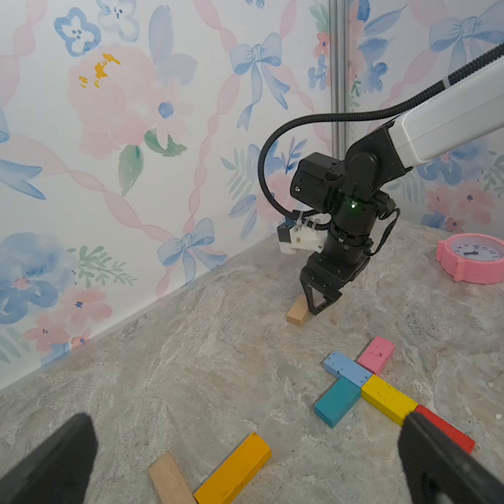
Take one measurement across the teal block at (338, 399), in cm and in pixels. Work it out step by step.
True size: about 6.0 cm
Endpoints: (322, 419), (353, 383)
Apparent size = sqrt((353 - 322)^2 + (419 - 383)^2) = 48 px
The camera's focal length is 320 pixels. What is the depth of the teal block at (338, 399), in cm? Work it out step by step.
Distance = focal length * true size / apparent size = 320 * 6.0 / 48 = 40.0 cm
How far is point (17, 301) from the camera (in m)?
0.530
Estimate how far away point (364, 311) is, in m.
0.545
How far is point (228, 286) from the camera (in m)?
0.664
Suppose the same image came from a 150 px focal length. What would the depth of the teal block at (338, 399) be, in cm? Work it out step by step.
Distance = focal length * true size / apparent size = 150 * 6.0 / 48 = 18.8 cm
